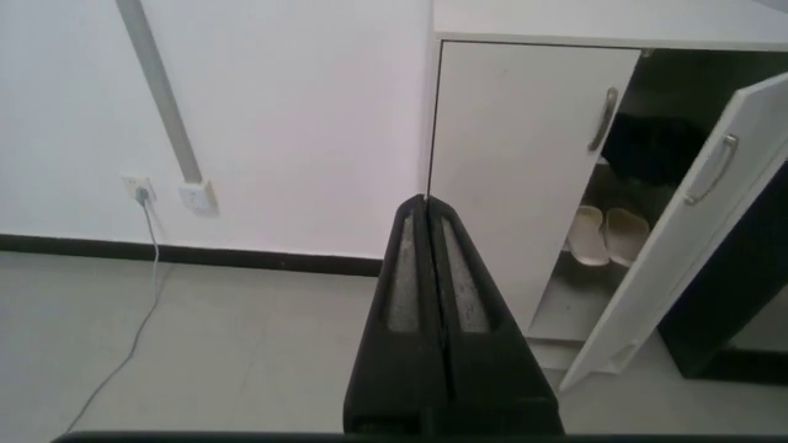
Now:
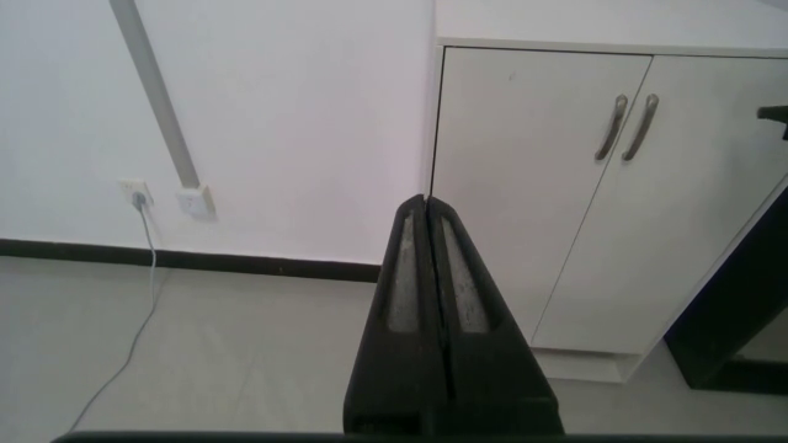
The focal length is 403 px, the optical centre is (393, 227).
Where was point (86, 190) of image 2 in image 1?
[90, 185]
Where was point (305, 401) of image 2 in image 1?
[306, 392]
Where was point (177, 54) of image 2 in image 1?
[181, 51]
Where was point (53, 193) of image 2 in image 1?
[57, 189]
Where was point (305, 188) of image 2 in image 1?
[306, 183]
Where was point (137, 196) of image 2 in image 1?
[140, 191]
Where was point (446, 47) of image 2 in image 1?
[443, 41]
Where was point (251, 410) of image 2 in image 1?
[253, 400]
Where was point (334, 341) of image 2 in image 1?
[334, 334]
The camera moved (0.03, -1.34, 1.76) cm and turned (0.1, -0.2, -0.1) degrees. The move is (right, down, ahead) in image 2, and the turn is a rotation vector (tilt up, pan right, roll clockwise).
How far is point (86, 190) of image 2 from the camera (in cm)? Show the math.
In image 1: (90, 185)
Lens distortion: small
With the camera's turn undone = (90, 185) rotated by (-0.1, 0.2, 0.1) degrees = (92, 185)
Parallax in x = 92 − 86 = 6 px, too small to triangulate
Depth by eye ≈ 101.6 cm
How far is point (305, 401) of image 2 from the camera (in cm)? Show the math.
In image 1: (306, 392)
Lens distortion: small
With the camera's turn undone = (306, 392) rotated by (-0.1, 0.2, 0.1) degrees = (307, 393)
Parallax in y = 393 − 401 = -8 px, too small to triangulate
Depth by eye ≈ 90.5 cm
